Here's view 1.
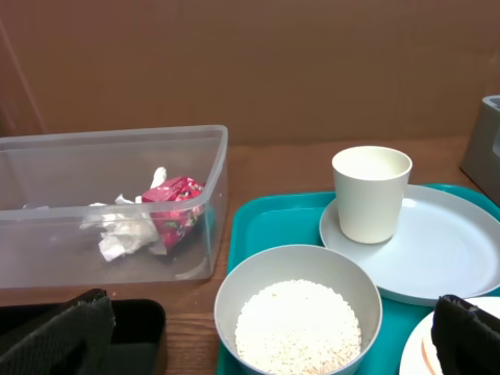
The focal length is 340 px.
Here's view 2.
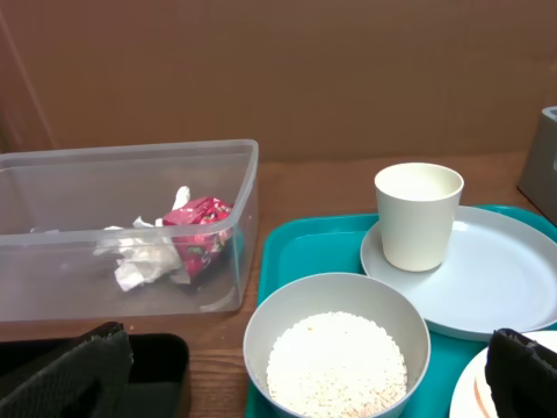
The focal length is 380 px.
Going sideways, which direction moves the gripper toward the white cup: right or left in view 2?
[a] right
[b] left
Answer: a
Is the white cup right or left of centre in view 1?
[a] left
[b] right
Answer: b
